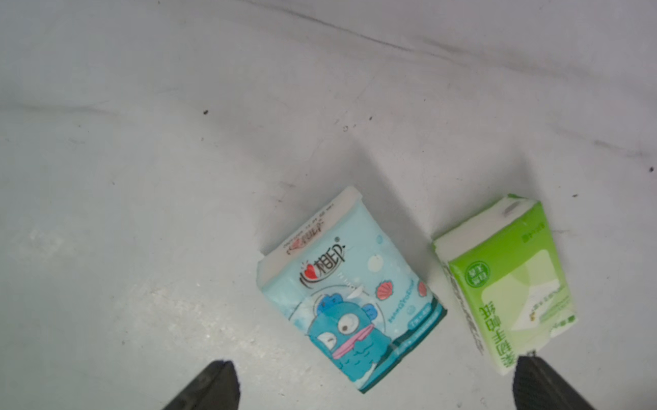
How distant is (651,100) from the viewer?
0.177 m

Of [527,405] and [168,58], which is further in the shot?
[168,58]

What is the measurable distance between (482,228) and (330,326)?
83 mm

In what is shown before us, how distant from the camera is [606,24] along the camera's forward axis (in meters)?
0.159

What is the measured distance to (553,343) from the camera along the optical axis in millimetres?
216

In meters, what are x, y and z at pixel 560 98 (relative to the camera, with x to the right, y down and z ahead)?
(0.123, -0.053, 0.166)

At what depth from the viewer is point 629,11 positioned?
0.523 feet

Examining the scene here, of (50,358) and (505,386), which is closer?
(50,358)

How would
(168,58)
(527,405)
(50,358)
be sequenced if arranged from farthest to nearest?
1. (50,358)
2. (168,58)
3. (527,405)

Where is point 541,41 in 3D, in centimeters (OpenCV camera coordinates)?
(10.6, -7.6, 15.6)

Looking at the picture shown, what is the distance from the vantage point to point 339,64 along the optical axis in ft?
0.468

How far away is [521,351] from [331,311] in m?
0.102

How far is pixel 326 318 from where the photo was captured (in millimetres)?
144

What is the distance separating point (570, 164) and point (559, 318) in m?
0.078

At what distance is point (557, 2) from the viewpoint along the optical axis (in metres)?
0.151

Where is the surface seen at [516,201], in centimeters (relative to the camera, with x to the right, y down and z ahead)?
(9.5, -0.2, 16.5)

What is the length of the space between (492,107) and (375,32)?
6.9 cm

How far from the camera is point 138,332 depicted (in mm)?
161

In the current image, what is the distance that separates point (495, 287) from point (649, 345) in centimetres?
18.6

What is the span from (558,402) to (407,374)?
0.136 m

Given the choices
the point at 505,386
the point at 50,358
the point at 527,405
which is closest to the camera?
the point at 527,405

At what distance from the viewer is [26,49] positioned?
0.124 metres
